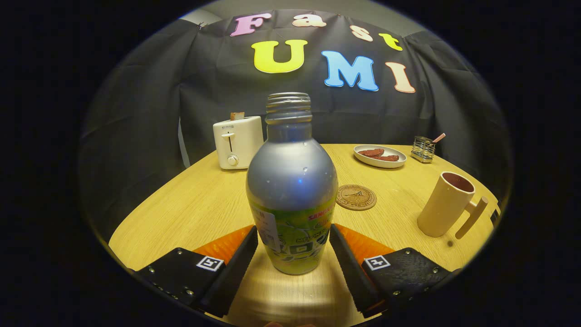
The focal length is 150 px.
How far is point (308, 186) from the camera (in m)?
0.082
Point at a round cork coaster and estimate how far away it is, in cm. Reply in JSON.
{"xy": [356, 196], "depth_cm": 26.5}
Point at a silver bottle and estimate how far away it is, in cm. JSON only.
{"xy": [291, 177], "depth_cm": 8.1}
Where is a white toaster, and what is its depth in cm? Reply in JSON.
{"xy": [238, 140], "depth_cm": 37.3}
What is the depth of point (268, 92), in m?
0.655
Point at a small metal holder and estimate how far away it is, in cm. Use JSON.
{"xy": [418, 149], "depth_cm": 49.7}
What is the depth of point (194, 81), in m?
0.549
